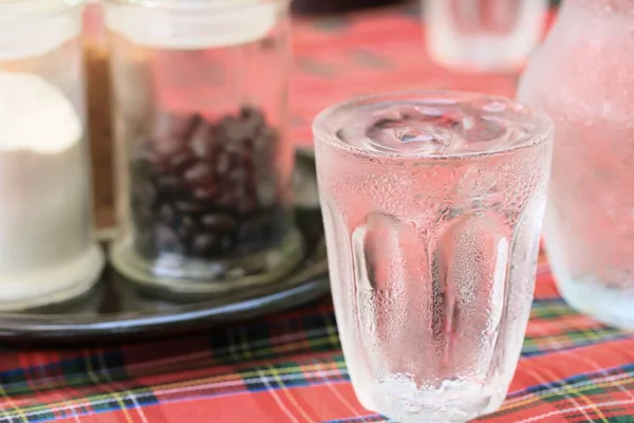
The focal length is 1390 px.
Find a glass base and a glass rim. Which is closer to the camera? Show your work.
Glass base: at (205, 272), depth ≈ 55.4 cm
Glass rim: at (424, 93), depth ≈ 48.2 cm
Depths: 48.2 < 55.4
Closer: glass rim
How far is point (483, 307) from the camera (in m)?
0.452
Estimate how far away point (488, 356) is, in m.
0.458
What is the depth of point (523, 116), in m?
0.466
